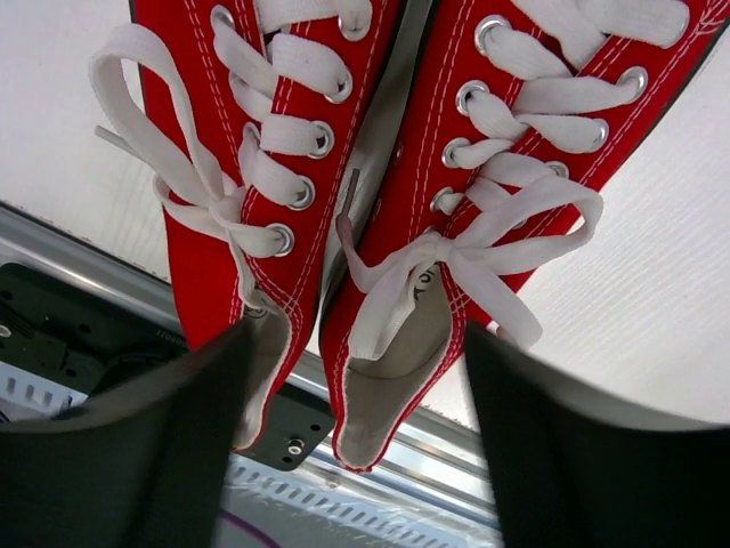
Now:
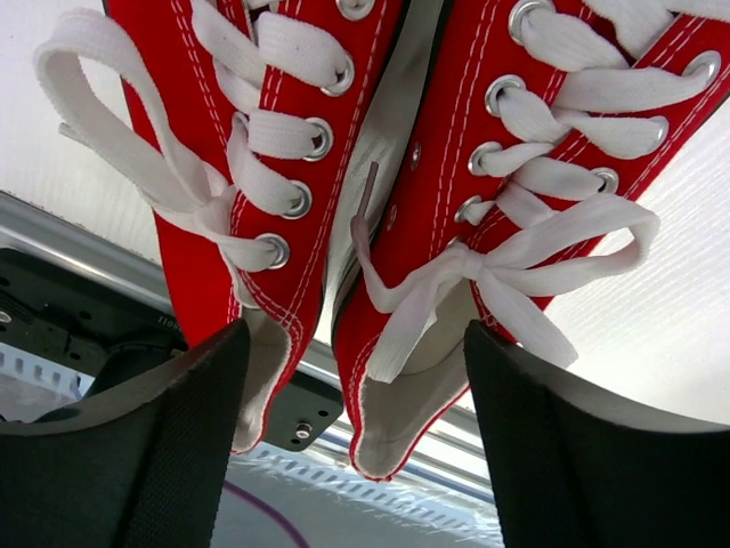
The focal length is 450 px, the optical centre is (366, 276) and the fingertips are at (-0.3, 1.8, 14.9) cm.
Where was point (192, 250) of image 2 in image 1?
[201, 251]
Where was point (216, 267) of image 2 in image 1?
[222, 268]
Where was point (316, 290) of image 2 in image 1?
[315, 280]
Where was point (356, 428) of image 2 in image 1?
[339, 416]
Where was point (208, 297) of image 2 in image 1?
[212, 298]
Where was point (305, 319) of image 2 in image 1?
[305, 307]
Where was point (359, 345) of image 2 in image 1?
[343, 329]
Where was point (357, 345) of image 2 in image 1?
[341, 330]
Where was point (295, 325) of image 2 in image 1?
[297, 313]
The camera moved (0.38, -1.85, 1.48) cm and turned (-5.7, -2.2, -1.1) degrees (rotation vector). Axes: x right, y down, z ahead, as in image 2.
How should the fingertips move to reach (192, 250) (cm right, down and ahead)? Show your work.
Match in image 1: (201, 251)
Lens distortion: small
Corrected for the turn = (201, 251) rotated by (5.7, 2.2, 1.1) degrees = (220, 203)
Disparity in y = 203 - 250 = -47 px
Pixels from centre = 203 - 276 = -73 px
Depth = (focal length · move down - pixels from centre · move ahead) / disparity = (450 · (-1.85) - (-73) · 1.48) / (-47) = (-832.5 - (-108.04)) / (-47) = -724.46 / (-47) = 15.4 cm
Right of the camera = (x - centre x) · depth / focal length = (192 - 366) · 15.4 / 450 = -6.0 cm
Down from the camera = (y - centre y) · depth / focal length = (250 - 276) · 15.4 / 450 = -0.9 cm
From the fingertips = (right, down, depth) - fingertips = (-6.0, -0.9, 15.4) - (-0.3, 1.8, 14.9) = (-5.7, -2.7, 0.5) cm
Would the fingertips close on that exact spot? no
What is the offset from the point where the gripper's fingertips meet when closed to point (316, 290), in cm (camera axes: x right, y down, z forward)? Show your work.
Match in image 1: (315, 280)
Lens distortion: small
Corrected for the turn = (315, 280) rotated by (5.7, 2.2, 1.1) degrees = (333, 234)
Disparity in y = 234 - 290 = -56 px
Pixels from centre = 234 - 276 = -42 px
Depth = (focal length · move down - pixels from centre · move ahead) / disparity = (450 · (-1.85) - (-42) · 1.48) / (-56) = (-832.5 - (-62.16)) / (-56) = -770.34 / (-56) = 13.8 cm
Right of the camera = (x - centre x) · depth / focal length = (316 - 366) · 13.8 / 450 = -1.5 cm
Down from the camera = (y - centre y) · depth / focal length = (290 - 276) · 13.8 / 450 = 0.4 cm
From the fingertips = (right, down, depth) - fingertips = (-1.5, 0.4, 13.8) - (-0.3, 1.8, 14.9) = (-1.2, -1.4, -1.1) cm
Would the fingertips close on that exact spot? maybe
